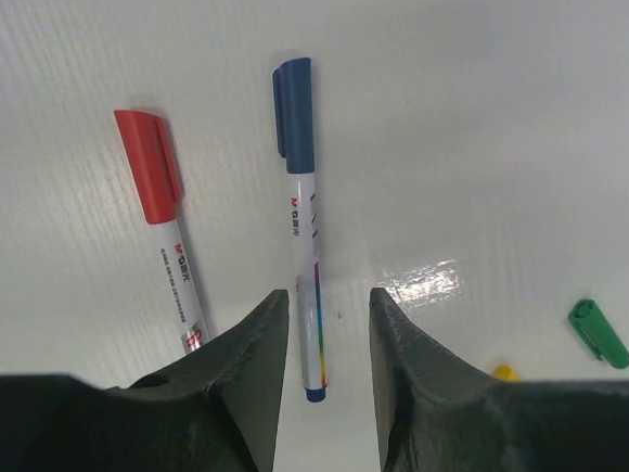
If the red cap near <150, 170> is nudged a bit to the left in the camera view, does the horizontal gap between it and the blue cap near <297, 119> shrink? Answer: no
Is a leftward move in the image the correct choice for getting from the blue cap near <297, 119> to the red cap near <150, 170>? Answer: yes
